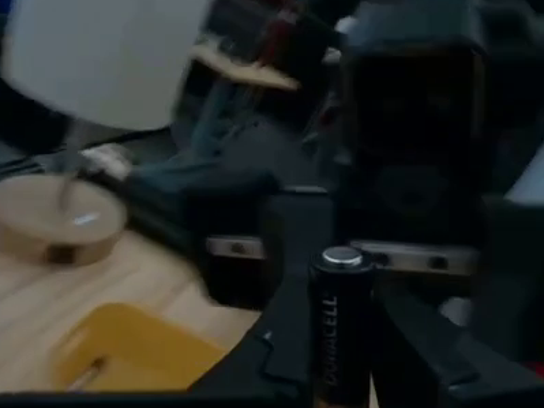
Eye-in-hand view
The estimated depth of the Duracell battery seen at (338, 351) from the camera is 8.6 cm.
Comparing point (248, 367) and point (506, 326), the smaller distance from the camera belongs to point (248, 367).
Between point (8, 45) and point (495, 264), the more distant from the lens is point (8, 45).
